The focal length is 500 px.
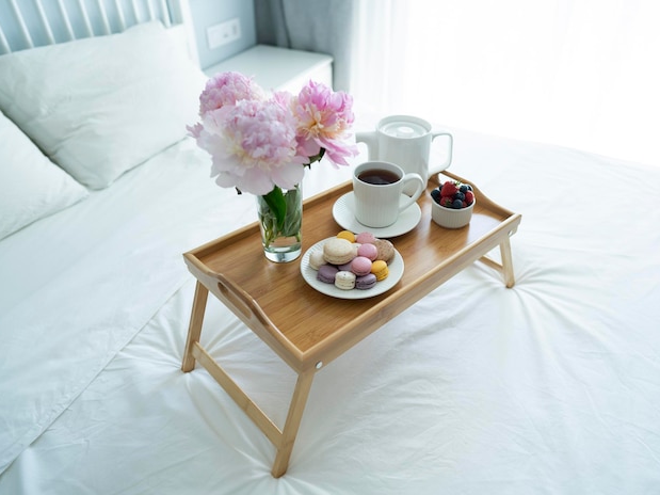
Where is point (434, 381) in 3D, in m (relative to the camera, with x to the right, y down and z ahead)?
(0.21, 0.27, 1.02)

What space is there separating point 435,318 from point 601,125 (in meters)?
1.43

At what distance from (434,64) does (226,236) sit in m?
1.64

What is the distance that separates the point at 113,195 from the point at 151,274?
1.20ft

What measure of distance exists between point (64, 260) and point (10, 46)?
81cm

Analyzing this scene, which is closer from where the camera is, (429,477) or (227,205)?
(429,477)

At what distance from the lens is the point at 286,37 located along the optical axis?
2.51 m

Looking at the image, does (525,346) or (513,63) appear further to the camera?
(513,63)

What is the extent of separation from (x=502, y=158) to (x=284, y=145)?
115 cm

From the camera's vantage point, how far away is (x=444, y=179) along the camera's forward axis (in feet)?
4.28

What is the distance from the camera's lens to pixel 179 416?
96 cm

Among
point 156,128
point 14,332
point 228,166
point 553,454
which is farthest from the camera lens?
point 156,128

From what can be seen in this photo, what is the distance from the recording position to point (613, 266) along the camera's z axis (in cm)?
127

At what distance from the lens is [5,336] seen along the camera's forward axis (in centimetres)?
106

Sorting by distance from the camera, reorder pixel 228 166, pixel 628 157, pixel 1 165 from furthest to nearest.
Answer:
1. pixel 628 157
2. pixel 1 165
3. pixel 228 166

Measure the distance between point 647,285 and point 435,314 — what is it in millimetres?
528

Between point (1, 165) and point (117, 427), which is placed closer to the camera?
point (117, 427)

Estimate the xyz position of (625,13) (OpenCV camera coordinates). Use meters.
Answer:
(1.07, -0.85, 1.81)

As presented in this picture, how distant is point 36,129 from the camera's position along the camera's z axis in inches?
56.5

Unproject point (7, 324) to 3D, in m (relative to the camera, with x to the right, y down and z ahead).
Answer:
(-0.70, 0.17, 1.08)

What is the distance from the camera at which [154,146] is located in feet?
5.27

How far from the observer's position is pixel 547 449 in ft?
2.94

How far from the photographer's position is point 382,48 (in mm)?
2334
